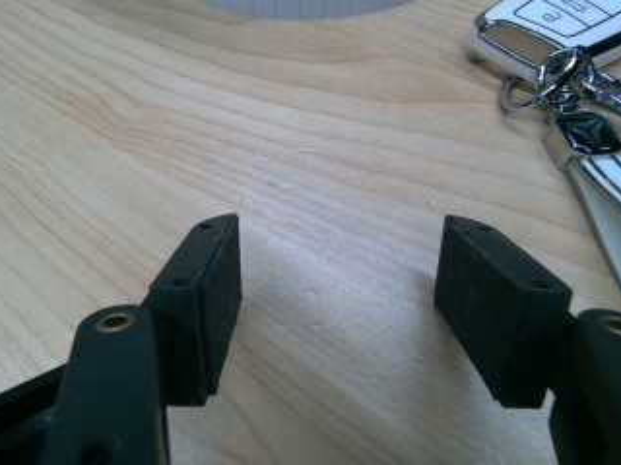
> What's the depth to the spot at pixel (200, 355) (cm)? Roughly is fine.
7 centimetres.
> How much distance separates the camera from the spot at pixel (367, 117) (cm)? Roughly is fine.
14 centimetres.
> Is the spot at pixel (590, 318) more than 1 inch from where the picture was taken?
Yes.
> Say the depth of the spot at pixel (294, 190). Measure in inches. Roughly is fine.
5 inches.
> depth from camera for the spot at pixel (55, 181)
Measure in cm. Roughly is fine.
13 centimetres.
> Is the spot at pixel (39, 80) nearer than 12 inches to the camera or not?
Yes.
